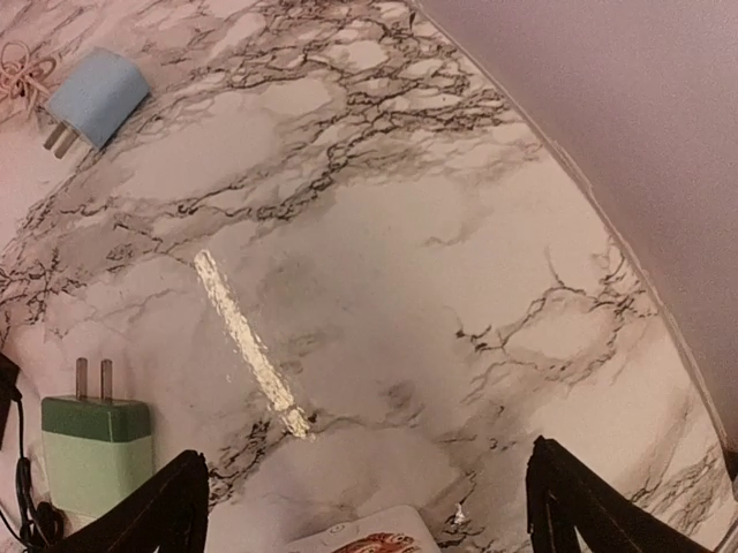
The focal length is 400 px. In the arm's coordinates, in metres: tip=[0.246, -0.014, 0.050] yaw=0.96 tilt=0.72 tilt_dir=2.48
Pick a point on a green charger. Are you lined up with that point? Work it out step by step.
Green charger: pixel (98, 444)
Where the gripper would land if lowered straight down: (357, 445)
Error right in the image ≈ -0.091 m
Error up in the image ≈ -0.003 m
Image right, in the arm's axes = (cos(yaw), sin(yaw)) = (cos(0.96), sin(0.96)) = (0.574, 0.819)
Image up, in the arm's axes = (-sin(yaw), cos(yaw)) = (-0.819, 0.574)
Move = error right × image right + error up × image up = -0.091 × (0.574, 0.819) + (-0.003) × (-0.819, 0.574) = (-0.050, -0.076) m
New position = tip + move = (0.246, -0.014) + (-0.050, -0.076) = (0.196, -0.090) m
Distance to move = √((-0.050)² + (-0.076)²) = 0.091 m
Lined up (within 0.02 m)? 0.091 ≥ 0.02, so no
